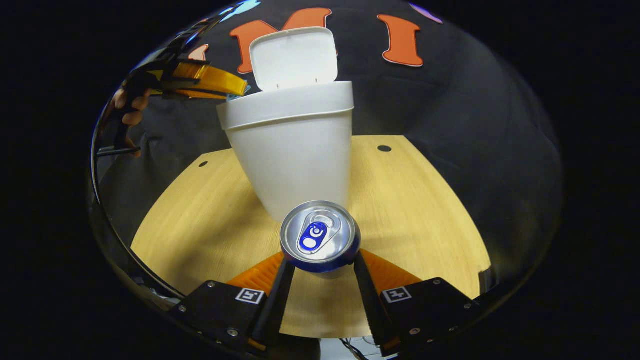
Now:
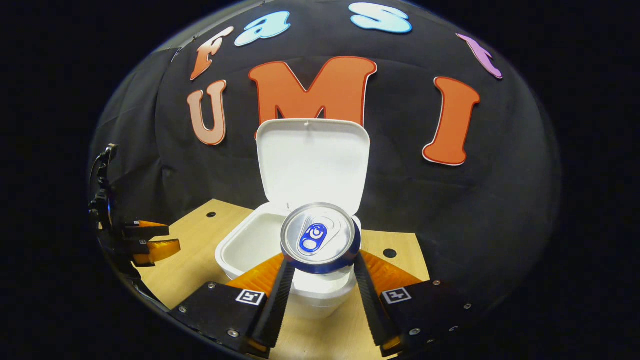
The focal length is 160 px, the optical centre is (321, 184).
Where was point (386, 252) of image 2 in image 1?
[380, 148]
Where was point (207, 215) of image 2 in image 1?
[199, 165]
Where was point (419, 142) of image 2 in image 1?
[377, 49]
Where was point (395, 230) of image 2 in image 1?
[383, 133]
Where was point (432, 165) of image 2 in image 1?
[396, 66]
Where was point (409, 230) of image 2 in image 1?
[396, 132]
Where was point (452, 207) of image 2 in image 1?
[428, 105]
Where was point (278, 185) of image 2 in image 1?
[270, 75]
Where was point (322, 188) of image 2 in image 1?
[306, 67]
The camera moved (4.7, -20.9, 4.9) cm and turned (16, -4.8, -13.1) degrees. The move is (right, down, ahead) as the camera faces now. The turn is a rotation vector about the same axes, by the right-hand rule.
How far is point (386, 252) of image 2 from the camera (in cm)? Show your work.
Match in image 1: (380, 148)
Lens distortion: too large to triangulate
Depth by eye ≈ 49.3 cm
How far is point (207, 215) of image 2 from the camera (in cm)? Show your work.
Match in image 1: (199, 165)
Lens distortion: too large to triangulate
Depth by eye ≈ 63.5 cm
